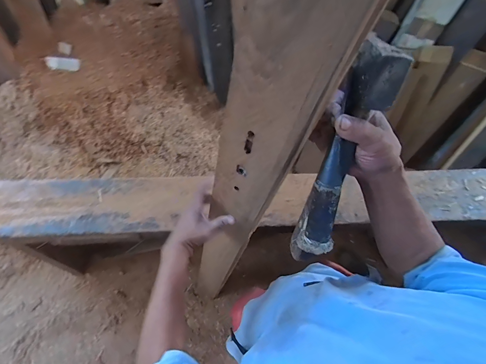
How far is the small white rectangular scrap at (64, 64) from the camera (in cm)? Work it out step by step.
Edges: (44, 61), (80, 64)
True span ~ 14.3 cm
Span in pixels = sqrt((80 - 44)**2 + (64 - 61)**2) = 36 px
Focal length ~ 280 px
Depth = focal length * true span / span in pixels = 280 * 14.3 / 36 = 111.2 cm
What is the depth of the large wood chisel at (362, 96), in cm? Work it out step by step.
Edges: (389, 44), (296, 259)
True span ~ 29.6 cm
Span in pixels = sqrt((389 - 296)**2 + (259 - 44)**2) = 234 px
Depth = focal length * true span / span in pixels = 280 * 29.6 / 234 = 35.4 cm
